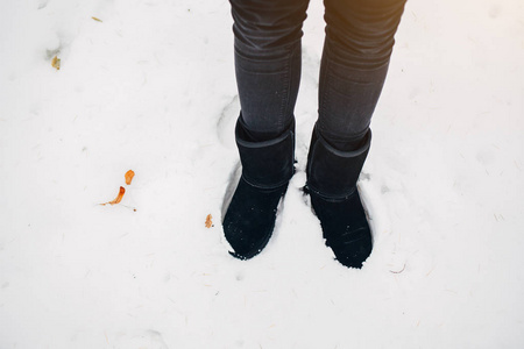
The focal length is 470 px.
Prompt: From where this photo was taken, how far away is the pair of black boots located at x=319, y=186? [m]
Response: 0.892m.

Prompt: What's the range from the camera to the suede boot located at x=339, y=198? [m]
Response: 0.902m.

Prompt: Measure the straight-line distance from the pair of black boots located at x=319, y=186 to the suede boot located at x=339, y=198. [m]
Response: 0.047m.

